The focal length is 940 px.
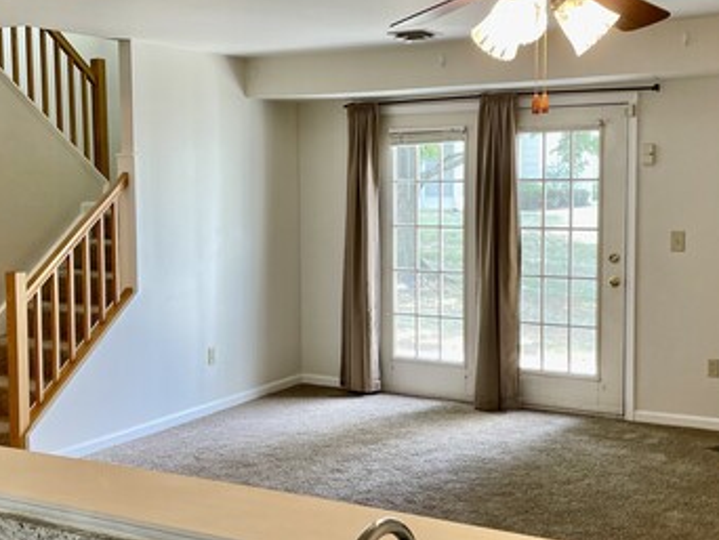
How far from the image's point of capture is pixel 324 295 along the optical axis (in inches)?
286

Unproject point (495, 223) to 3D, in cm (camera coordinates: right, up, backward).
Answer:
(89, 31, -629)

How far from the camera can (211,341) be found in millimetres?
6333

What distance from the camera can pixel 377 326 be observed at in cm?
696

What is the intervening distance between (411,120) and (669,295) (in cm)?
213

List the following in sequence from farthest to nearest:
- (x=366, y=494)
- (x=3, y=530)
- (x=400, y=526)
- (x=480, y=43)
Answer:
1. (x=366, y=494)
2. (x=480, y=43)
3. (x=3, y=530)
4. (x=400, y=526)

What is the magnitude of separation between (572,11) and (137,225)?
340cm

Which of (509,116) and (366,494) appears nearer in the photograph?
(366,494)

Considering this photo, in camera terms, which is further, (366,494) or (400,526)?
(366,494)

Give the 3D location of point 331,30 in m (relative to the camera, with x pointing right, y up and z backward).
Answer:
(-0.16, 1.36, -5.29)

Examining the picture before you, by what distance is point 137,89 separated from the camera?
5615mm

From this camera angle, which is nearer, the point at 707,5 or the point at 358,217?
the point at 707,5

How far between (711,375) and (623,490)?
1501 millimetres

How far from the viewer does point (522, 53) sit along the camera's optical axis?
566cm

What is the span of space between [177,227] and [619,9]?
3618mm

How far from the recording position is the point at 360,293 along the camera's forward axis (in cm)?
683

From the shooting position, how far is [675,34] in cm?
524

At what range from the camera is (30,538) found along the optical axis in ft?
4.84

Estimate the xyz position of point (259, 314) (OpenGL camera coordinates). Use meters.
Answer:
(-0.74, -0.32, -6.87)

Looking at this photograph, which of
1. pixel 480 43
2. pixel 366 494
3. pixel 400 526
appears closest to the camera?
pixel 400 526

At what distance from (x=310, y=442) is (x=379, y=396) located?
1.37 metres

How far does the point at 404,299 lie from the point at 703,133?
7.61 feet

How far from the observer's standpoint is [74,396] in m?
5.13
